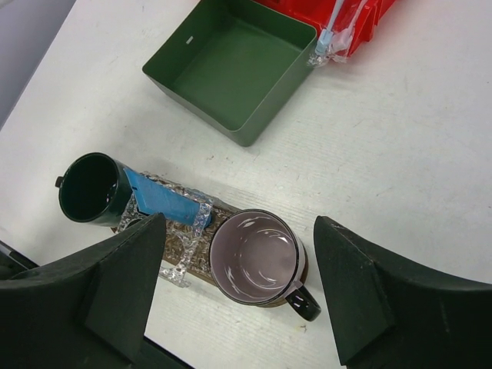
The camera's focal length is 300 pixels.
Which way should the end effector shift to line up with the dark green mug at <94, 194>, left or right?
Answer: Left.
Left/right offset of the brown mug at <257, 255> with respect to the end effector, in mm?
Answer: 18 mm to the right.
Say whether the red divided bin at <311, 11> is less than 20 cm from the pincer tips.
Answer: No.
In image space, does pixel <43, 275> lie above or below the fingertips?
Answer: Below.
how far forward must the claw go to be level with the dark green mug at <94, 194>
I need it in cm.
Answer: 18.0 cm.
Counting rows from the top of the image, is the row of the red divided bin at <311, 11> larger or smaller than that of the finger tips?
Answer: Smaller.
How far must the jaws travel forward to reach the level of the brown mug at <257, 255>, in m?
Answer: 0.088 m.
